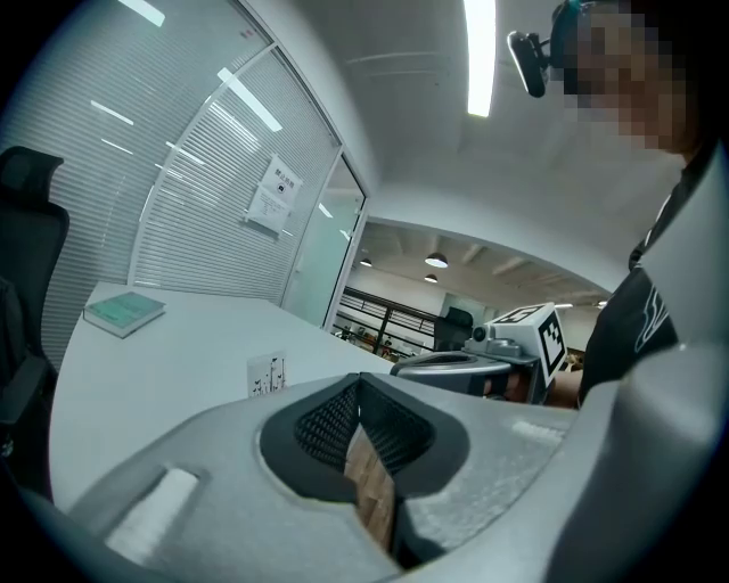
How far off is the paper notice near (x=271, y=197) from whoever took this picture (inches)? 41.6
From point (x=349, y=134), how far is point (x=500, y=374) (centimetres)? 232.8
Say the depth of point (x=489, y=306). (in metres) 4.508
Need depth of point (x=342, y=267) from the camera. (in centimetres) 247.7
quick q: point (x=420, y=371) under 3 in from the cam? No.
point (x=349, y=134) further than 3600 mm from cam No.
